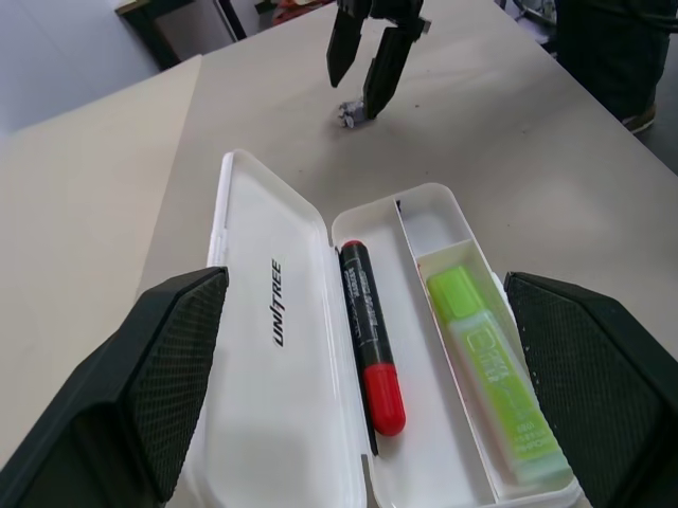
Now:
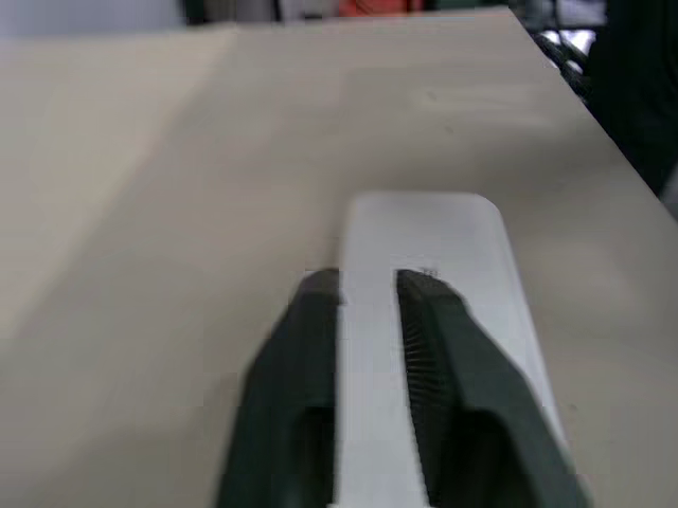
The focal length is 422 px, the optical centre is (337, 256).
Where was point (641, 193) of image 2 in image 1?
[597, 112]
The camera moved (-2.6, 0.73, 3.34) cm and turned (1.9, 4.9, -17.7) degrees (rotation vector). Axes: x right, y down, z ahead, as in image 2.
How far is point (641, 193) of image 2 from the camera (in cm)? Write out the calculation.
Same point in image 1: (597, 112)
Lens distortion: small
Corrected for the turn = (597, 112) rotated by (-1.9, -4.9, 17.7) degrees = (575, 209)
Parallax in x = 575 - 641 = -66 px
Pixels from centre = 575 - 337 = 238 px
Depth = (focal length * move right - pixels from centre * move ahead) / parallax = (422 * (-2.6) - 238 * 3.34) / (-66) = (-1097.2 - 794.92) / (-66) = -1892.12 / (-66) = 28.7 cm
